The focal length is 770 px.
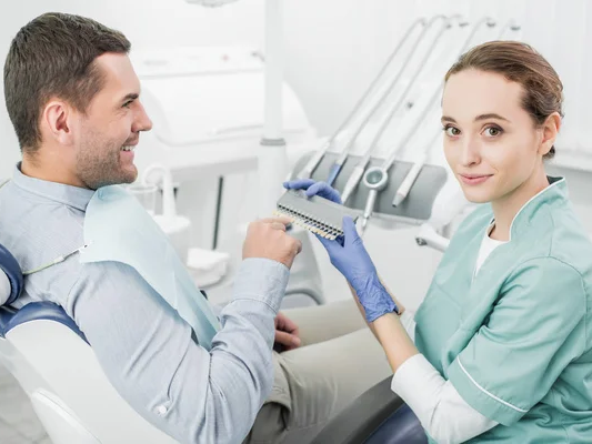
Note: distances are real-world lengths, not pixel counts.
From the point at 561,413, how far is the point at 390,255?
186cm

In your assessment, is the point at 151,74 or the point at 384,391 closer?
the point at 384,391

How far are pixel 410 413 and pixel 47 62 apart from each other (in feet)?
2.59

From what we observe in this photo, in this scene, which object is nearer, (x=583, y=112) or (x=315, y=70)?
(x=583, y=112)

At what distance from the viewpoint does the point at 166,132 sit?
7.13 feet

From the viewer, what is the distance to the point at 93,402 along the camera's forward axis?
42.8 inches

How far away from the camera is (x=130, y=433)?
1.11 meters

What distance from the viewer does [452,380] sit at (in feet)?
3.56

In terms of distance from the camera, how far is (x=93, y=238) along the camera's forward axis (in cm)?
110

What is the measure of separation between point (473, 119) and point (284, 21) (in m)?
2.02

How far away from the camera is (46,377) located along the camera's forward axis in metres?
1.08

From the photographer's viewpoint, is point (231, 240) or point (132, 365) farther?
point (231, 240)

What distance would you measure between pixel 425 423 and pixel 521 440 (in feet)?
0.44

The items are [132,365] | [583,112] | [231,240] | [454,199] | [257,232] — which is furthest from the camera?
[231,240]

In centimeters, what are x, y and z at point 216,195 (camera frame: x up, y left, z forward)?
(9, 29, 276)

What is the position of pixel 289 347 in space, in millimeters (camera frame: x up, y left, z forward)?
(-264, 14, 1604)

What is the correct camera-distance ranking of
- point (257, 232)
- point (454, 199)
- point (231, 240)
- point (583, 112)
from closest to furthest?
1. point (257, 232)
2. point (454, 199)
3. point (583, 112)
4. point (231, 240)

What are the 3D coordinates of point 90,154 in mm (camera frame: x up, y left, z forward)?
(102, 312, 1165)

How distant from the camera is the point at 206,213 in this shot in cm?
275

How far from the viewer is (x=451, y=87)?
1129 mm

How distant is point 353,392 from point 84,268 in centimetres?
60

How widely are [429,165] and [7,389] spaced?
1.55 metres

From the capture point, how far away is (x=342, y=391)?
1432 millimetres
